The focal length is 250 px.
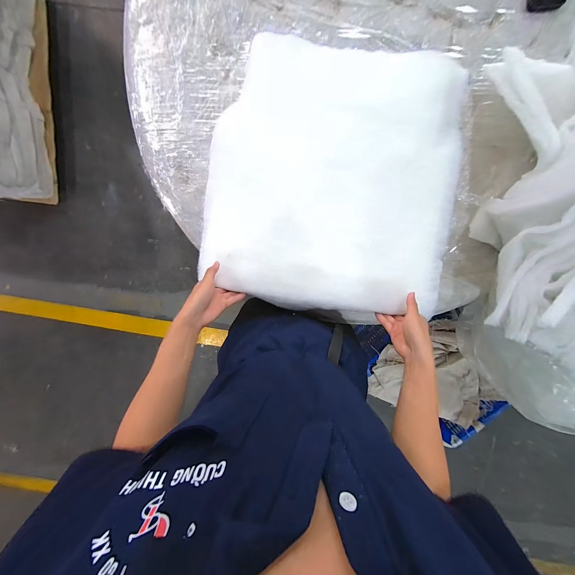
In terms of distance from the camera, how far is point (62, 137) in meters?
1.287

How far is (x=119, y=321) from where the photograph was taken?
59.93 inches

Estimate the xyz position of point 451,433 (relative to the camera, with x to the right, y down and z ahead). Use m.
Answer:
(0.804, 0.715, 1.208)

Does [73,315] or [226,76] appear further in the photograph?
[73,315]

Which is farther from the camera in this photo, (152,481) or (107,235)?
(107,235)

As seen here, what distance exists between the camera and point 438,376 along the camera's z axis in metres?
1.220

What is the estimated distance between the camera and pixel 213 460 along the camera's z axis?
192mm

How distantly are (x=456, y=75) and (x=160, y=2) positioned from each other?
2.114ft

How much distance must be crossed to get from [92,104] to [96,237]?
2.386 ft

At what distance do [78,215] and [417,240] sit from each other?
1708 mm

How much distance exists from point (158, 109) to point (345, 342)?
692mm

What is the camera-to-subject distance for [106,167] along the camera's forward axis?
136.0cm

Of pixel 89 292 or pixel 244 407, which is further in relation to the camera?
pixel 89 292

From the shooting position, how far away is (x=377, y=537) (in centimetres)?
15.0

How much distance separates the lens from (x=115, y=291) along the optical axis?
1504 mm

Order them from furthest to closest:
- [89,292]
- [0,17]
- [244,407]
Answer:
[89,292]
[0,17]
[244,407]

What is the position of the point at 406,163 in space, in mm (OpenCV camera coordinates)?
(238, -250, 494)

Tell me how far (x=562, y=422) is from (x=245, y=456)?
37.78 inches

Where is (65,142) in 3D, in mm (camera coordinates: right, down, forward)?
(-1174, -766, 1301)

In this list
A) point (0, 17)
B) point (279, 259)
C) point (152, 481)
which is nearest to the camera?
point (152, 481)

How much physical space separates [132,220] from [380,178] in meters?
1.431

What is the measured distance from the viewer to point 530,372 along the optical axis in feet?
2.111

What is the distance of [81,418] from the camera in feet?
5.127
